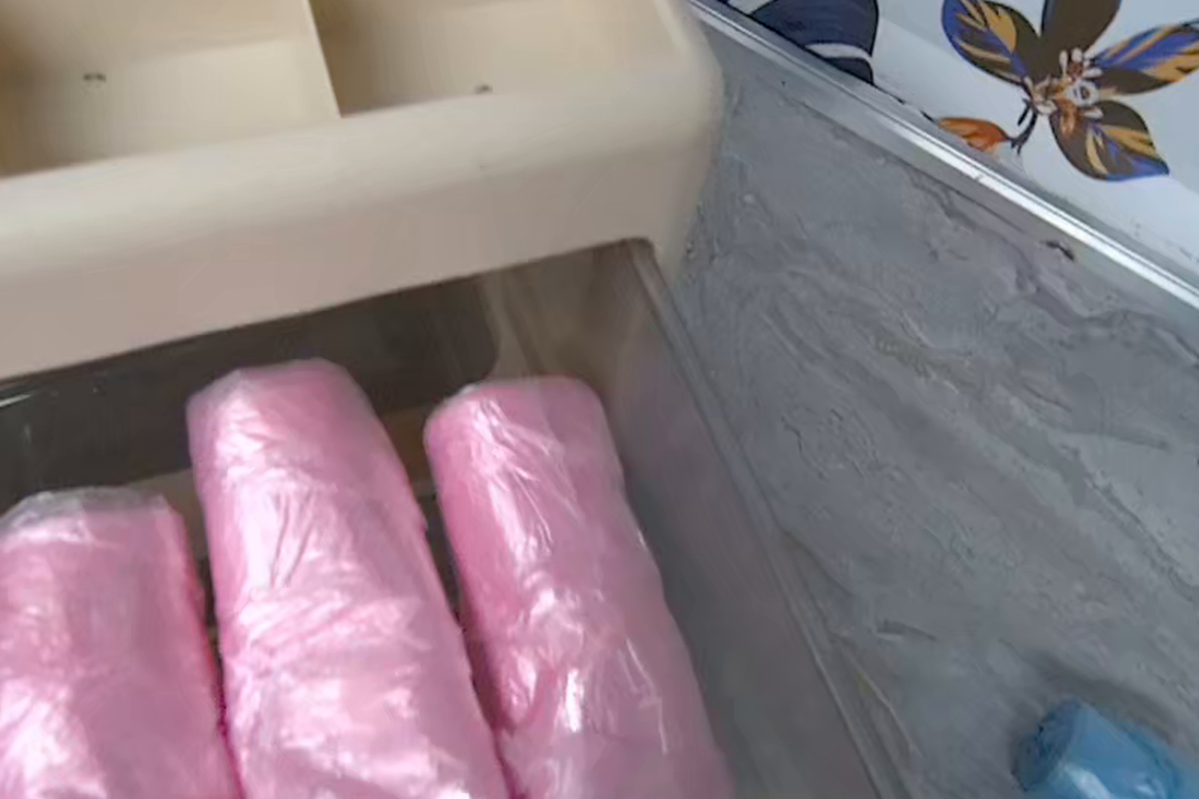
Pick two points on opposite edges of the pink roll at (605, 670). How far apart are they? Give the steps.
Physical span ~ 3.7 cm
Opposite edges: (490, 696), (688, 652)
Apparent span = sqrt((688 - 490)**2 + (696 - 652)**2) = 203 px
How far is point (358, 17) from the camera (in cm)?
18.4
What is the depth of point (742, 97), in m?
0.520
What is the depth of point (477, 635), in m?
0.187
